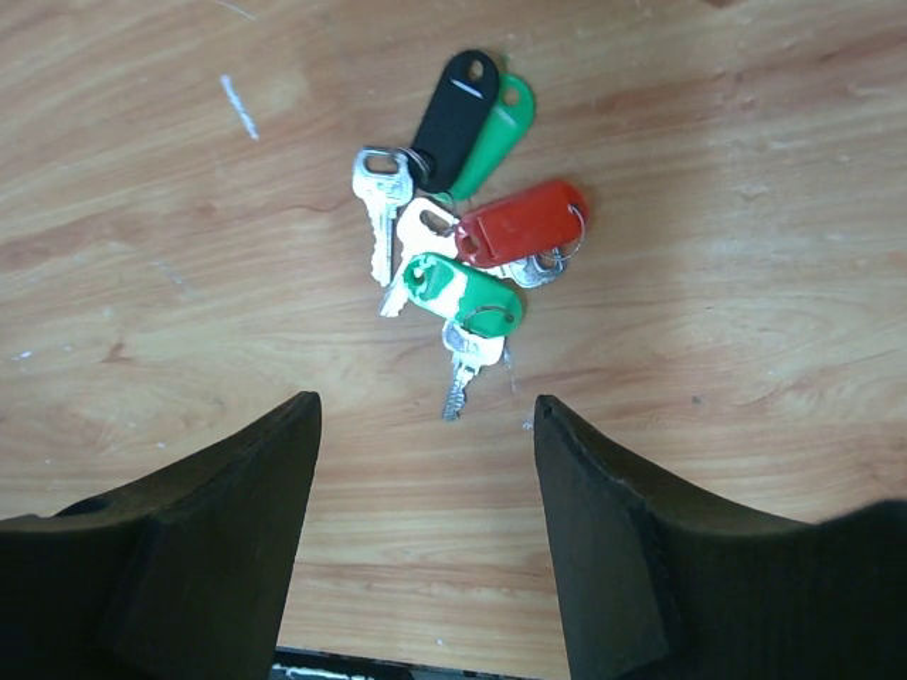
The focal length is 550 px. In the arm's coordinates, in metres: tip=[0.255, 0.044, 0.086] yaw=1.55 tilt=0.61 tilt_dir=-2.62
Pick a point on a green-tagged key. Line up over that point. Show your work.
Green-tagged key: pixel (455, 291)
Spot straight below the gripper: (492, 329)
Gap right in the picture: about -0.015 m
Gap up in the picture: about 0.014 m
Picture right, in the arm's axes = (cos(yaw), sin(yaw)) = (cos(1.55), sin(1.55)) = (0.021, 1.000)
Picture up, in the arm's axes = (-sin(yaw), cos(yaw)) = (-1.000, 0.021)
Move = gap right * picture right + gap up * picture up = -0.015 * (0.021, 1.000) + 0.014 * (-1.000, 0.021) = (-0.014, -0.015) m
Goal = tip + move = (0.255, 0.044) + (-0.014, -0.015) = (0.241, 0.029) m
Distance to move = sqrt((-0.014)^2 + (-0.015)^2) = 0.021 m
Lined up to begin with (within 0.02 m)? 0.021 >= 0.02, so no
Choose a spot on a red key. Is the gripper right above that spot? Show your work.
Red key: pixel (536, 220)
Spot straight below the gripper: (492, 329)
Gap right in the picture: about 0.014 m
Gap up in the picture: about 0.042 m
Picture right, in the arm's axes = (cos(yaw), sin(yaw)) = (cos(1.55), sin(1.55)) = (0.021, 1.000)
Picture up, in the arm's axes = (-sin(yaw), cos(yaw)) = (-1.000, 0.021)
Move = gap right * picture right + gap up * picture up = 0.014 * (0.021, 1.000) + 0.042 * (-1.000, 0.021) = (-0.042, 0.015) m
Goal = tip + move = (0.255, 0.044) + (-0.042, 0.015) = (0.213, 0.059) m
Distance to move = sqrt((-0.042)^2 + 0.015^2) = 0.045 m
Lined up (within 0.02 m)? 0.045 >= 0.02, so no
